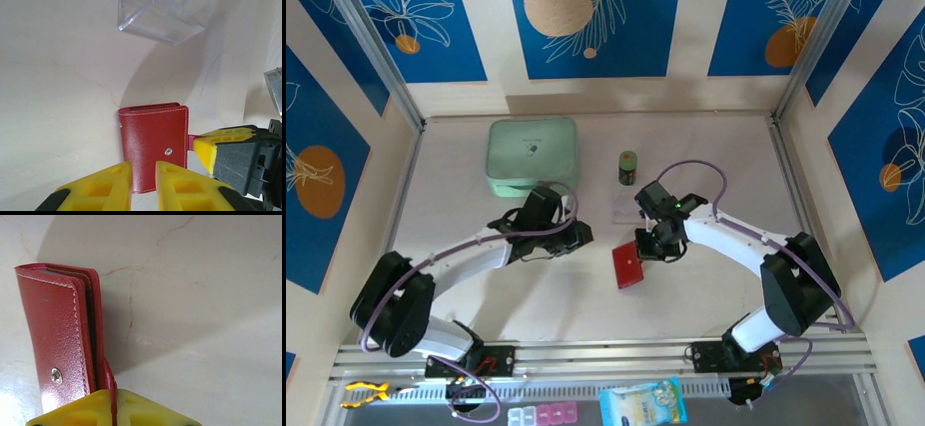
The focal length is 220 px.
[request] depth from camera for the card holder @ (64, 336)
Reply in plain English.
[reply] The distance from the camera to the card holder @ (64, 336) is 3.8 inches.
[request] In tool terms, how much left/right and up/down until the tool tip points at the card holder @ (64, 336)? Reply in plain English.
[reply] Relative to where the gripper currently aims, the card holder @ (64, 336) lies 0.9 inches left and 0.9 inches up.
